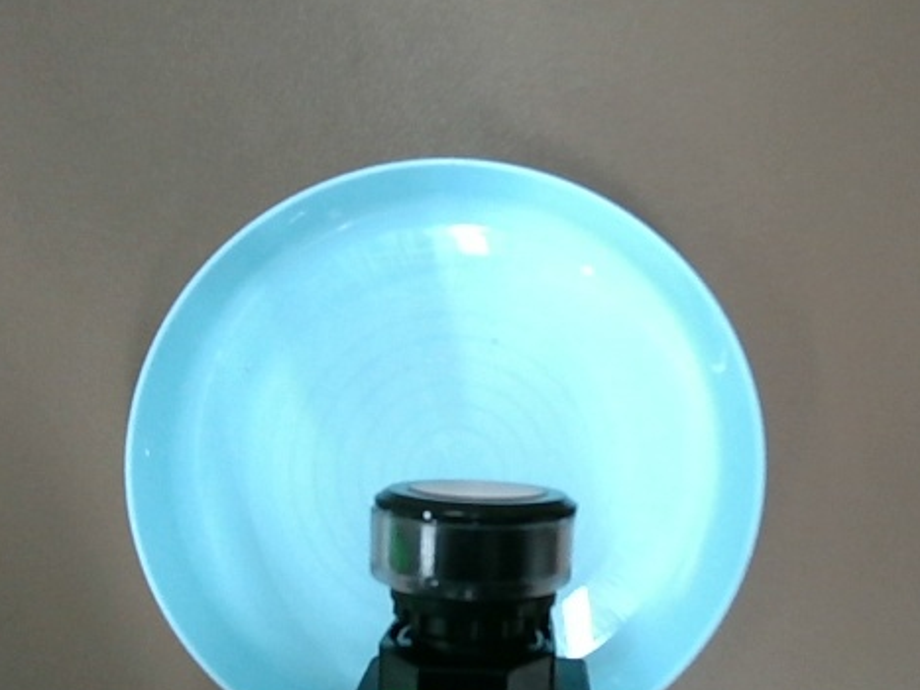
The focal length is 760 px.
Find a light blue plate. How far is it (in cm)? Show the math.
Position in the image: (423, 319)
Edge pixels: (128, 448), (761, 440)
Apparent size = √((761 - 128)² + (448 - 440)²) = 633 px
Real size ≈ 18.4 cm
Distance from the camera = focal length × real size / apparent size = 760 × 18.4 / 633 = 22.1 cm
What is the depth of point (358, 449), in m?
0.234
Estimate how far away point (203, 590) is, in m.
0.231
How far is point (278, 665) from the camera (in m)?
0.240
